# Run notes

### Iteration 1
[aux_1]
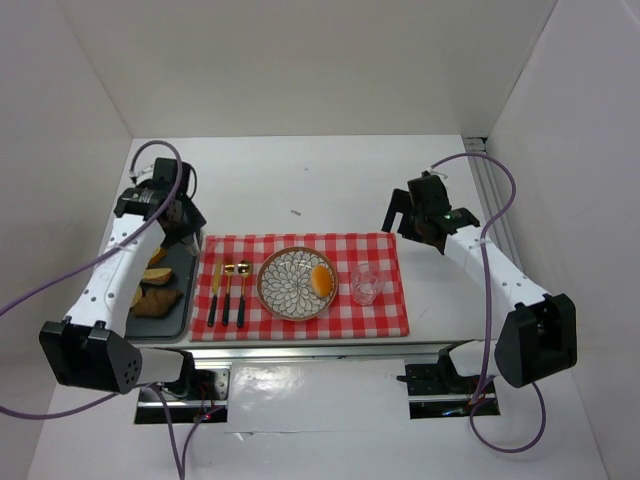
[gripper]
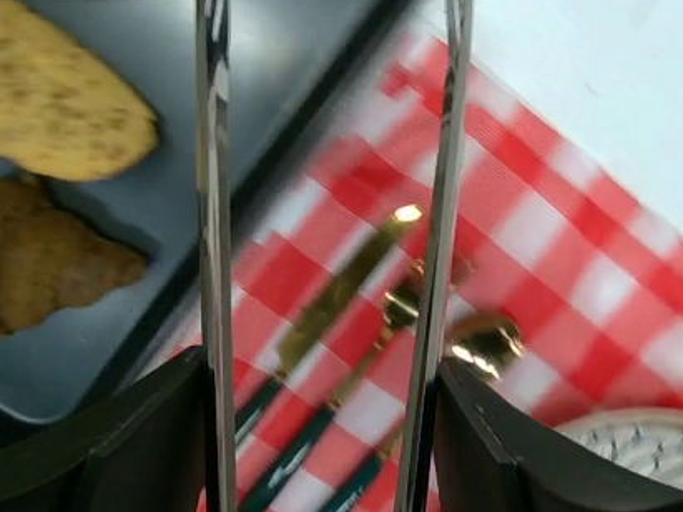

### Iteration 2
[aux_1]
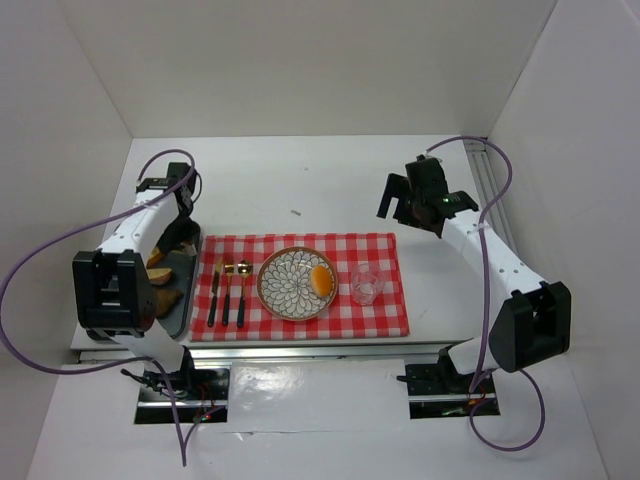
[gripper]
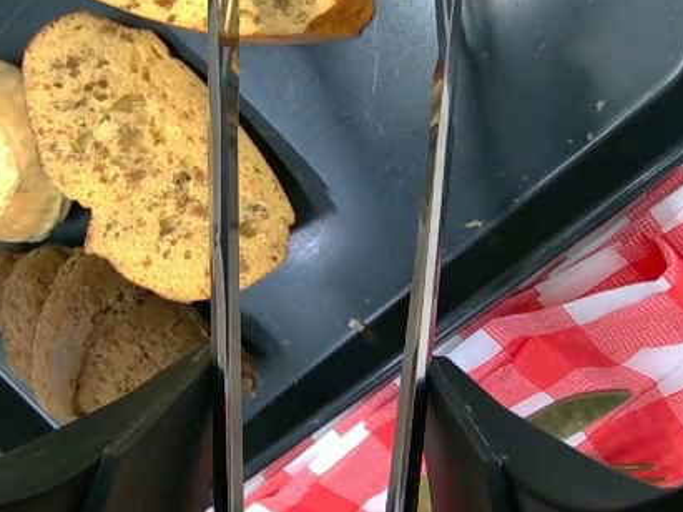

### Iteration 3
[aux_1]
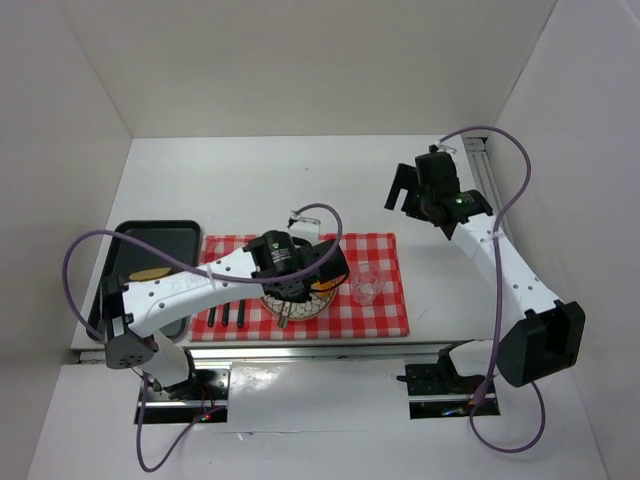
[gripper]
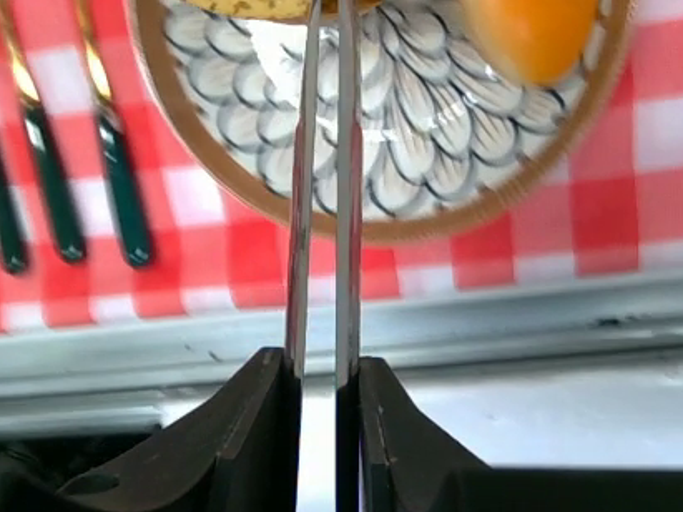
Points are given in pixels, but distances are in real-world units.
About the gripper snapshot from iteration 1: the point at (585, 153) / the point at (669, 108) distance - 4.6 cm
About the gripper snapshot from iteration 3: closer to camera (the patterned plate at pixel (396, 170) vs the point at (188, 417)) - the point at (188, 417)
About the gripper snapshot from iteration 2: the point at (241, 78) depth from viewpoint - 23.0 cm
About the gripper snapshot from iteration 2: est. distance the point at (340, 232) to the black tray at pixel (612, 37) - 10.8 cm
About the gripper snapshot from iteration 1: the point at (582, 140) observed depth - 32.5 cm
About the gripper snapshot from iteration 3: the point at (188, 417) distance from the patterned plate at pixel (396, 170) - 22.0 cm
